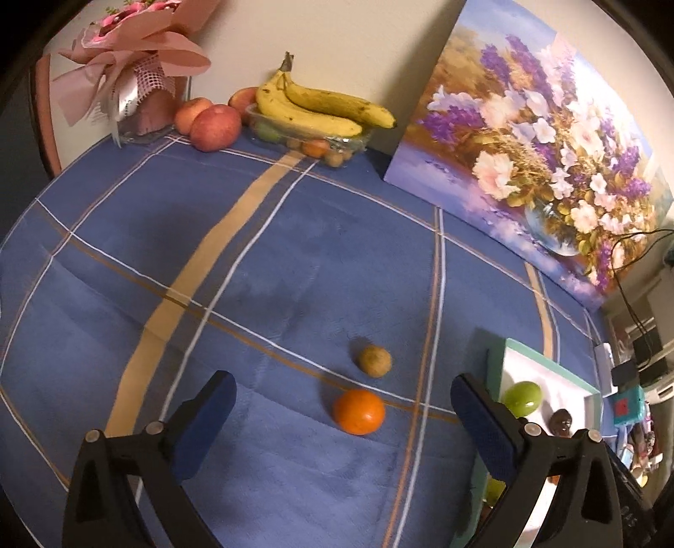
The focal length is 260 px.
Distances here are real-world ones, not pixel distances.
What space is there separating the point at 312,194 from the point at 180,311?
0.20m

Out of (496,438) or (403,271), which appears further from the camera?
(403,271)

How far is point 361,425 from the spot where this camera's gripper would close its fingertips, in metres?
0.06

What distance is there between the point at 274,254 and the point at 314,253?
3.8 centimetres

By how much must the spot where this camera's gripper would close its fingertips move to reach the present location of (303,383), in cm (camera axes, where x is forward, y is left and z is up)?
(5.5, 2.8, -3.1)

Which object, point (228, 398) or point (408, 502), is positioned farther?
point (408, 502)

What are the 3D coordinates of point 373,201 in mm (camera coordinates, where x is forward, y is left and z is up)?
(318, -42, 123)

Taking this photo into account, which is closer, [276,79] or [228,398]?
[228,398]

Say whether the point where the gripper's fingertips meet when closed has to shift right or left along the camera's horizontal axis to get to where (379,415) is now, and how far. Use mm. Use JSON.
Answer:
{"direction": "right", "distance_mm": 27}

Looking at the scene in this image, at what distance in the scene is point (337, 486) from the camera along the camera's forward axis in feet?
0.50

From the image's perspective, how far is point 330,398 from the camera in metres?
0.19

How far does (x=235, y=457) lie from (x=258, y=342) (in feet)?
0.30

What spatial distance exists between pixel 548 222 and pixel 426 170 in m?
0.23

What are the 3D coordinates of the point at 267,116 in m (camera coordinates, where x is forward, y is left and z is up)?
(0.282, 0.101, 0.246)

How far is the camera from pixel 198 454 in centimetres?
6.4

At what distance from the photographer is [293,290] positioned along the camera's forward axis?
0.22 metres

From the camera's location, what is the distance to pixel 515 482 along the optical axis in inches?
1.63

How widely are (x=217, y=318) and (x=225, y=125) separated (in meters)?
0.27

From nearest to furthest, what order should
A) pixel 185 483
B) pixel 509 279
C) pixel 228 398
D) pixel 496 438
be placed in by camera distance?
1. pixel 496 438
2. pixel 228 398
3. pixel 185 483
4. pixel 509 279

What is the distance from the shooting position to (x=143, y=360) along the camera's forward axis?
0.15 meters

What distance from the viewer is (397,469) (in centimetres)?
16.8

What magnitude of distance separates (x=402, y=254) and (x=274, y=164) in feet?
0.69

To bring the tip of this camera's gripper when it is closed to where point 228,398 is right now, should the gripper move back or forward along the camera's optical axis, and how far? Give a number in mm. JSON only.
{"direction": "back", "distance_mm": 38}

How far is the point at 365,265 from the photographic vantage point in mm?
259

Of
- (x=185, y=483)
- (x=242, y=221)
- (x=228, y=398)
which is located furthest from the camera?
(x=242, y=221)

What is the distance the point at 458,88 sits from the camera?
23.5 centimetres

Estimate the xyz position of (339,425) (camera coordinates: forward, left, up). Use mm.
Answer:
(176, 1, -97)
